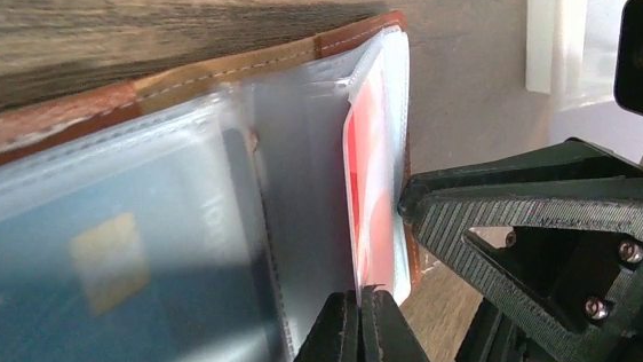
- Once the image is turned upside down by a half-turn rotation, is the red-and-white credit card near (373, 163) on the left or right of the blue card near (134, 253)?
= left
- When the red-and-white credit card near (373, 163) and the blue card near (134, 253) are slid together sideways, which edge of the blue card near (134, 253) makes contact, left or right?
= right
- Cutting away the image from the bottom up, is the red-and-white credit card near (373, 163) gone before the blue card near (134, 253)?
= no
